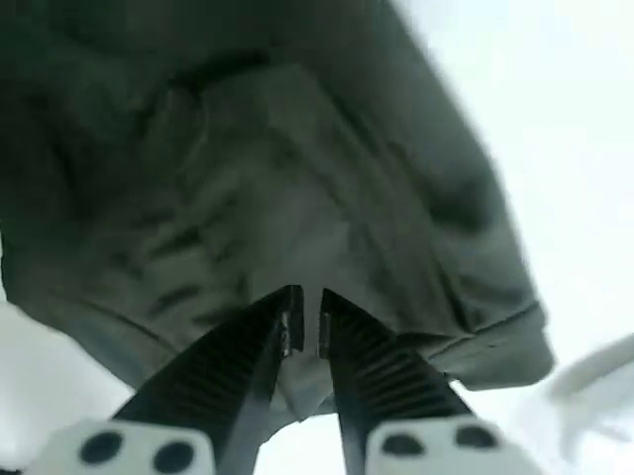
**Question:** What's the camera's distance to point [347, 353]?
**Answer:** around 101 mm

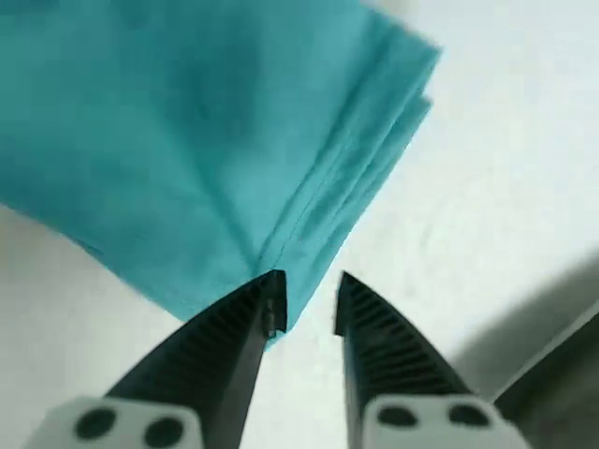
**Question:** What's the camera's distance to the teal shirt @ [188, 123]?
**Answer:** around 188 mm

